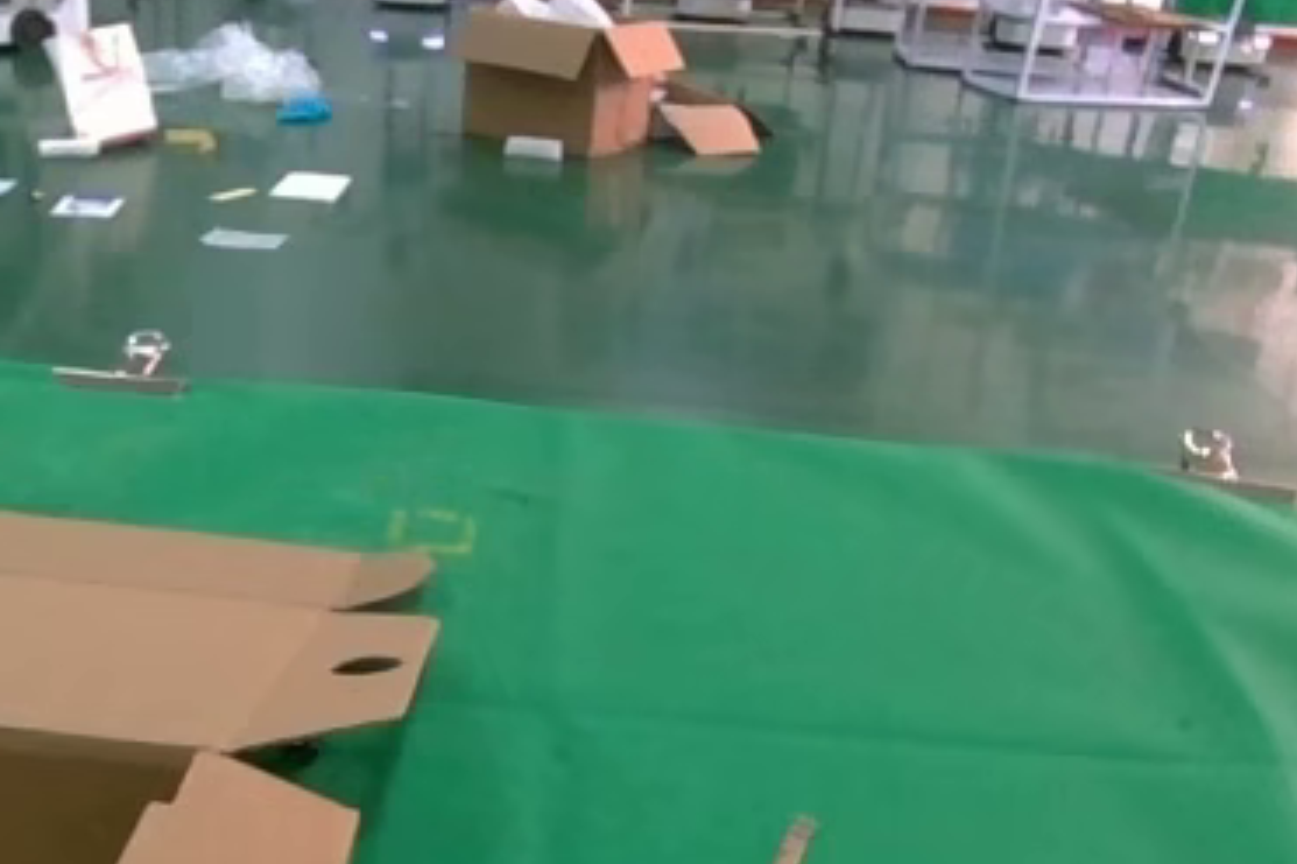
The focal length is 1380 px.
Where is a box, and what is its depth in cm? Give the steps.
Position in the image: (547, 78)
Edges: (466, 76), (650, 92)
Span in pixels = sqrt((650 - 466)^2 + (92 - 76)^2) = 185 px
Physical span ≈ 55.1 cm
Depth = focal length * physical span / span in pixels = 1380 * 55.1 / 185 = 411.0 cm
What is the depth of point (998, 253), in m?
3.51
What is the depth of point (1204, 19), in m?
4.97
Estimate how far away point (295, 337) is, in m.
2.69
